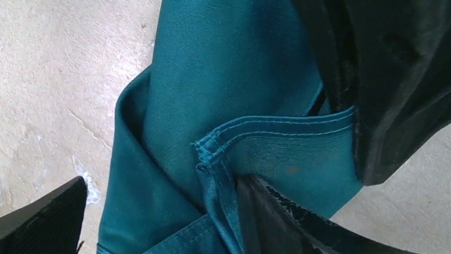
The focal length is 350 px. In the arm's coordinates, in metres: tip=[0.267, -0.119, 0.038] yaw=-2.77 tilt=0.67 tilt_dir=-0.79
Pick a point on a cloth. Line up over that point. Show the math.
Cloth: at (213, 124)
Going straight down, the gripper lands at: (169, 179)
Gap right in the picture ≈ 0.018 m
Gap up in the picture ≈ 0.024 m
Picture right, in the arm's axes = (cos(yaw), sin(yaw)) = (cos(-2.77), sin(-2.77)) = (-0.932, -0.363)
Picture up, in the arm's axes = (-sin(yaw), cos(yaw)) = (0.363, -0.932)
Move = gap right × picture right + gap up × picture up = 0.018 × (-0.932, -0.363) + 0.024 × (0.363, -0.932) = (-0.008, -0.029) m
New position = tip + move = (0.267, -0.119) + (-0.008, -0.029) = (0.259, -0.148) m
Length of the move = √((-0.008)² + (-0.029)²) = 0.030 m
Lined up before moving (within 0.02 m)? 0.030 ≥ 0.02, so no
